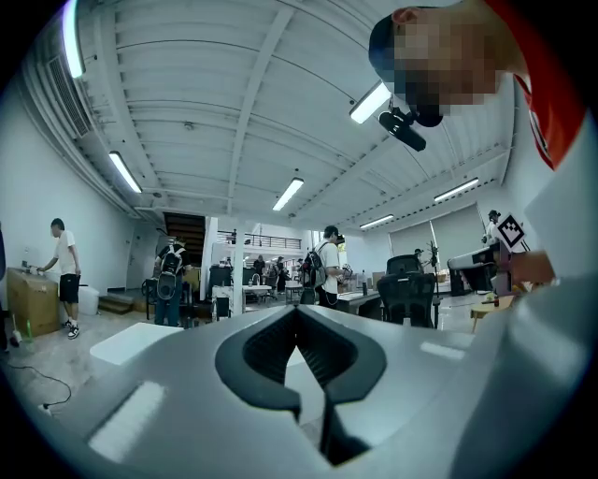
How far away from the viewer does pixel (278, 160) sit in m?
around 2.2 m
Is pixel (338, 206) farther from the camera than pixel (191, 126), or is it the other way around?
pixel (338, 206)
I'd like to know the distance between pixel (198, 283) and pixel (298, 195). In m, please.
around 3.4 m
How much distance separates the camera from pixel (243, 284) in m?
around 3.6 m
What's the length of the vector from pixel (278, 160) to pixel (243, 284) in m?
around 3.2 m
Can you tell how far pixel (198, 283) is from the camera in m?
around 3.1 m
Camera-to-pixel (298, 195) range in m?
around 3.3 m
